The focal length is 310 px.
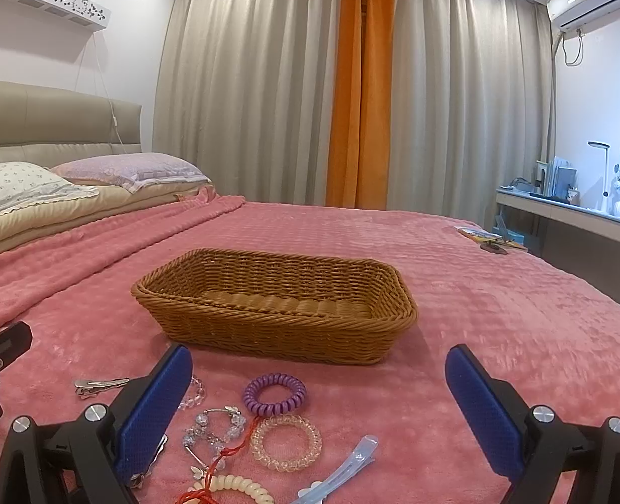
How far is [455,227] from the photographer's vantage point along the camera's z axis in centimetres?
116.0

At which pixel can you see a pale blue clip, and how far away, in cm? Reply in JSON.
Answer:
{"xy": [345, 473], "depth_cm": 15.8}

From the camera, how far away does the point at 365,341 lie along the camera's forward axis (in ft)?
0.86

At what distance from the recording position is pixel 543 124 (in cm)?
178.4

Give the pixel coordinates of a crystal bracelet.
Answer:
(214, 427)

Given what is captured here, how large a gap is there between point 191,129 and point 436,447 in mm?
2401

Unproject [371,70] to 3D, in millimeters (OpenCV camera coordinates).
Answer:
(415, -1272, 1868)

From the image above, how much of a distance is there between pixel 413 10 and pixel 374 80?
72.4 cm

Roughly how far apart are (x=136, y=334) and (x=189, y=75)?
233.9 centimetres

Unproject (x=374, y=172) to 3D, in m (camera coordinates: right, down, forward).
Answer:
(0.441, -0.549, 2.049)

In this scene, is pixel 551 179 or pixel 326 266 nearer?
pixel 326 266

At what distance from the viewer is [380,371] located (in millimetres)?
275

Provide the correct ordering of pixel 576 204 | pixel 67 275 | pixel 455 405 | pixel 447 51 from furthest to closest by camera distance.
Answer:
pixel 447 51 → pixel 576 204 → pixel 67 275 → pixel 455 405

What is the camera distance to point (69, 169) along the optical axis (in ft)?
2.87

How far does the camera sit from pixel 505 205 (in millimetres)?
1976

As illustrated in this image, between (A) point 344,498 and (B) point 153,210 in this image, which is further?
(B) point 153,210

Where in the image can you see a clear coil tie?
(287, 442)

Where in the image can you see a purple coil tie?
(275, 393)

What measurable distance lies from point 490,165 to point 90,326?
241.1 cm

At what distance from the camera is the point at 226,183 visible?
2.15 m

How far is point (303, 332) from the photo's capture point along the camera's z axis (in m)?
0.27
